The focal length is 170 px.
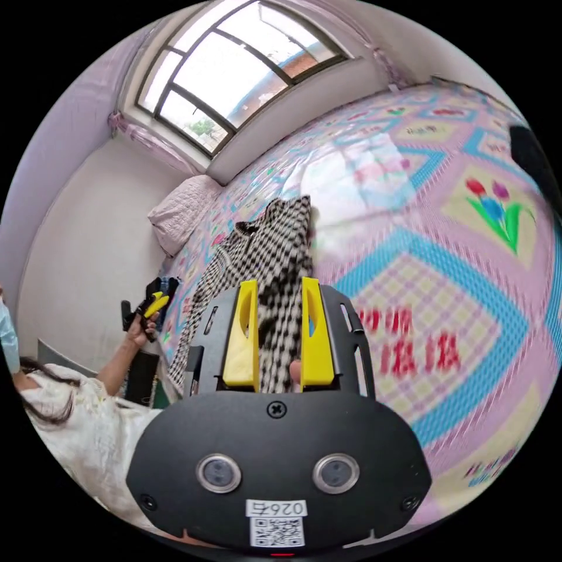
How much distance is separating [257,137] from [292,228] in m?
1.835

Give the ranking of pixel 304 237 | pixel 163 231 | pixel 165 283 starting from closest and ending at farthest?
pixel 304 237
pixel 165 283
pixel 163 231

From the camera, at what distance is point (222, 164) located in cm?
175.7

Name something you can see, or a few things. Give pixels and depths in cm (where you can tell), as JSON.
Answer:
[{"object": "pillow", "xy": [182, 211], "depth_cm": 172.7}, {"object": "window", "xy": [234, 75]}]

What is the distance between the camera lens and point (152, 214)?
1.581 meters

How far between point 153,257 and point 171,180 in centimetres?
120.7

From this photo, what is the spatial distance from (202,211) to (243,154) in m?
0.875

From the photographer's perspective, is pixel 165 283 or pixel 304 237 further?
pixel 165 283

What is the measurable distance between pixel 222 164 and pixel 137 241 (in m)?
1.580

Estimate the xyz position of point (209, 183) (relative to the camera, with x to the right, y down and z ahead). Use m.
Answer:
(-0.977, -1.403, 1.908)

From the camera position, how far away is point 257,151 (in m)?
1.556

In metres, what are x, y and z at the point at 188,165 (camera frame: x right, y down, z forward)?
(-1.280, -1.681, 1.747)

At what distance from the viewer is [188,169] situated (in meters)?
1.785

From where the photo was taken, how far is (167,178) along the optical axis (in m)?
1.861

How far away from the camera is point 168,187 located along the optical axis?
6.263 feet

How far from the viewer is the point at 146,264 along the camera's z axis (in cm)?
191.1

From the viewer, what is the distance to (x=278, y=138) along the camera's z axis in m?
1.364

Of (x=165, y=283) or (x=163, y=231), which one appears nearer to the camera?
(x=165, y=283)
